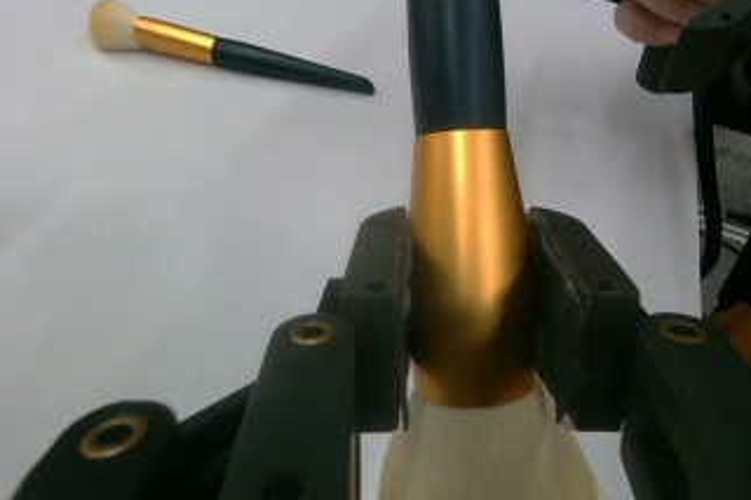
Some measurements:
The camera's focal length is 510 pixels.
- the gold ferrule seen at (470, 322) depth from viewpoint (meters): 0.08
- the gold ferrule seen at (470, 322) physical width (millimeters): 17
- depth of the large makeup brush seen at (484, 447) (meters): 0.08
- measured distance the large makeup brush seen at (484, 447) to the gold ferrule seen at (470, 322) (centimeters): 2
